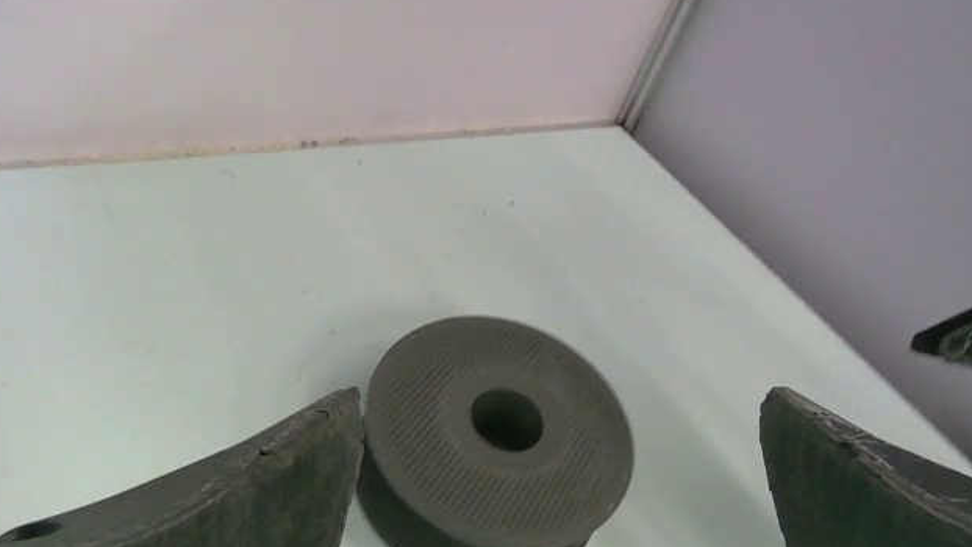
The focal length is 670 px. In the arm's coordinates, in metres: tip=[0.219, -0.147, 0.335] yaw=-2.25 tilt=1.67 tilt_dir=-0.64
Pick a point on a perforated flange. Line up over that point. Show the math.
Perforated flange: pixel (497, 471)
Spot straight below the gripper: below the image
Error right in the image ≈ 0.051 m
Error up in the image ≈ 0.160 m
Image right, in the arm's axes = (cos(yaw), sin(yaw)) = (cos(-2.25), sin(-2.25)) = (-0.628, -0.778)
Image up, in the arm's axes = (-sin(yaw), cos(yaw)) = (0.778, -0.628)
Move = error right · image right + error up · image up = 0.051 · (-0.628, -0.778) + 0.160 · (0.778, -0.628) = (0.092, -0.140) m
Target = tip + move = (0.219, -0.147) + (0.092, -0.140) = (0.311, -0.287) m
Length of the move = √(0.092² + (-0.140)²) = 0.168 m
Lined up before moving (within 0.02 m)? 0.168 ≥ 0.02, so no
